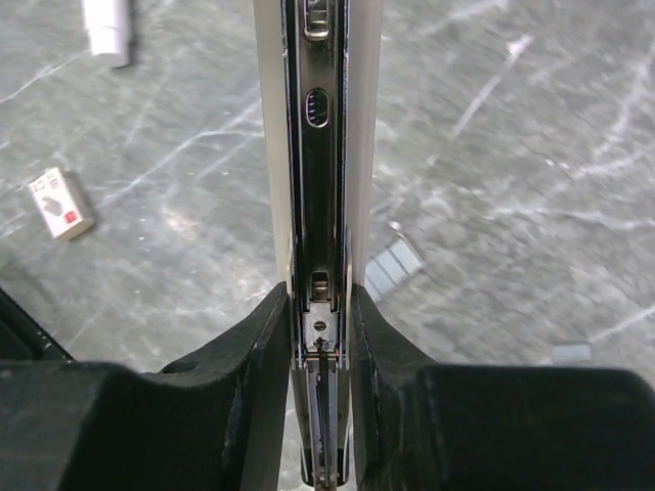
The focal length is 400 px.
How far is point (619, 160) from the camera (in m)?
0.287
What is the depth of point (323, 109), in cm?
10.1
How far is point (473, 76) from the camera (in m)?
0.304
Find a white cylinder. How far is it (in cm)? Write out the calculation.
Position in the image: (107, 26)
Opposite edges: (88, 34), (130, 31)
Apparent size = √((130 - 88)² + (34 - 31)²) = 42 px
True size ≈ 3.2 cm
Distance from the camera = focal length × true size / apparent size = 400 × 3.2 / 42 = 30.5 cm
